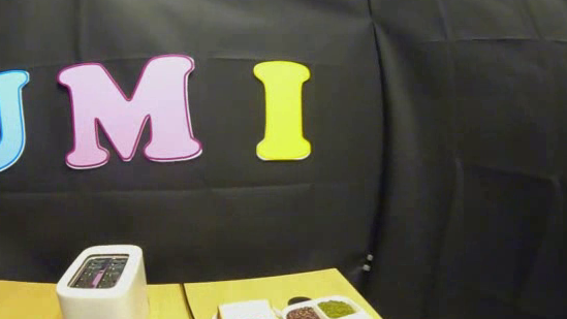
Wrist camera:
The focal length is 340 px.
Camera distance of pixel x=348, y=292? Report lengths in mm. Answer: Its depth is about 672 mm.
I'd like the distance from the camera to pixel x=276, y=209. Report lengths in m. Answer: Roughly 0.905 m from the viewpoint.
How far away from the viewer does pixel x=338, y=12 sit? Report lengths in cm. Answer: 93.2 cm or so.
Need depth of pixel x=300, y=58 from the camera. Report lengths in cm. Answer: Its depth is about 89.0 cm.
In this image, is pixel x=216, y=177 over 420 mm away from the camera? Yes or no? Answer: Yes
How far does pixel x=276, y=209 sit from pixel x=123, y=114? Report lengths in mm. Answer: The distance is about 491 mm.
